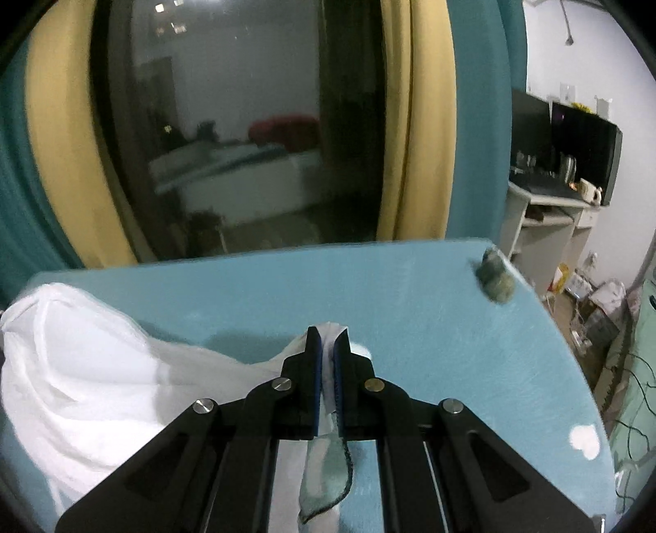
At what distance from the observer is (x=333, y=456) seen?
136mm

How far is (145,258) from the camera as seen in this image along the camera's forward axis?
51.3 cm

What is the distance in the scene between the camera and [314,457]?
134 millimetres

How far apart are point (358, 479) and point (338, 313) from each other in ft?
0.511

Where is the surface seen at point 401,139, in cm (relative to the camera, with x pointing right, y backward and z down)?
(18.3, -53.0, -31.8)

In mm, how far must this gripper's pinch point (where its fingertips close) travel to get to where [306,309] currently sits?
126

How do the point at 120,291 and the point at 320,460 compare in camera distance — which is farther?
the point at 120,291

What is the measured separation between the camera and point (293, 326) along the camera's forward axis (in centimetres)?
23.7

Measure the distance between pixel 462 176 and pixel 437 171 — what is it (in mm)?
130

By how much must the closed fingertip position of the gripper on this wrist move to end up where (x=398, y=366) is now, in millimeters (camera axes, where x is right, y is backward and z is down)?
(59, -61, 41)

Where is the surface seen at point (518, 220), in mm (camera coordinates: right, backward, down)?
(632, -638, -166)

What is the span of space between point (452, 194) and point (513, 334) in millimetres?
529

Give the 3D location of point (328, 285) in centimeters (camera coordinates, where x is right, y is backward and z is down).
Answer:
(0.3, -27.9, 1.6)

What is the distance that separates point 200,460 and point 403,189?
0.662 meters

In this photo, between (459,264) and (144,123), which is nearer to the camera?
(459,264)

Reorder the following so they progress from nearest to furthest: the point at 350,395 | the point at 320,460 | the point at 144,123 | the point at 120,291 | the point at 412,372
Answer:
the point at 350,395
the point at 320,460
the point at 412,372
the point at 120,291
the point at 144,123

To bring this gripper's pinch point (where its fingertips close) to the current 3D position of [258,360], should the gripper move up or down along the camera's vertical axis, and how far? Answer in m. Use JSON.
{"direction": "down", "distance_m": 0.042}

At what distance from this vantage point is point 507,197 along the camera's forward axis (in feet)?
2.099

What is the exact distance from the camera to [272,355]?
21.2 centimetres

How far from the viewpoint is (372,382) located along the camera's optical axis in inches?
2.99

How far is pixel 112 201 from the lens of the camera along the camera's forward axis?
39.1cm

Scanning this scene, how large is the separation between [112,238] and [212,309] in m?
0.355

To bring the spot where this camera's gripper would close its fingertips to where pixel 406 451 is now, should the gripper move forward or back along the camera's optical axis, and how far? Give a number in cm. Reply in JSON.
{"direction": "back", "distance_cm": 8.3}

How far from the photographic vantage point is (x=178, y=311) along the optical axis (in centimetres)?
26.5

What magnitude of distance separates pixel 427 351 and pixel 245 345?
165 millimetres

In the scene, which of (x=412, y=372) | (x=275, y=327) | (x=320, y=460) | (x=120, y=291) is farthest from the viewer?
(x=120, y=291)

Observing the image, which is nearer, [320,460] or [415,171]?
[320,460]
